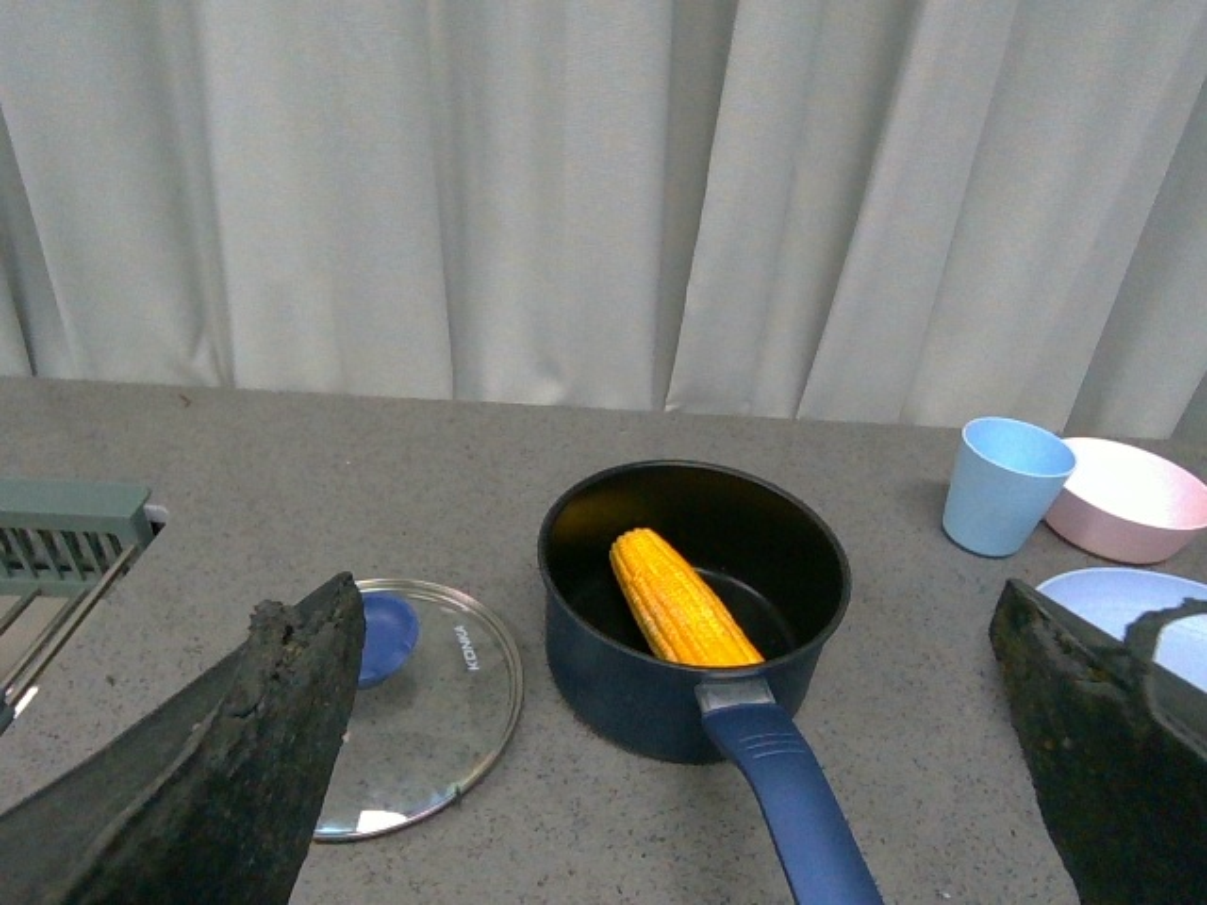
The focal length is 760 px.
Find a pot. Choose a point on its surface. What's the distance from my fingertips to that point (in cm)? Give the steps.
Where the fingertips would meet: pixel (679, 601), depth ≈ 10.2 cm
Pot: pixel (625, 660), depth ≈ 35.3 cm
Forward = object depth - fingertip depth = 35.3 - 10.2 = 25.1 cm
Right of the fingertips ≈ 0.0 cm
Down from the fingertips ≈ 7.4 cm
Distance = √(forward² + right² + down²) = √(25.1² + 0.0² + 7.4²) = 26.2 cm
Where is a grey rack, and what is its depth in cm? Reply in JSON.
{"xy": [66, 536], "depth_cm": 55.5}
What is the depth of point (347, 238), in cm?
61.5
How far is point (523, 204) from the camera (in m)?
0.610
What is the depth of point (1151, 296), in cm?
66.1
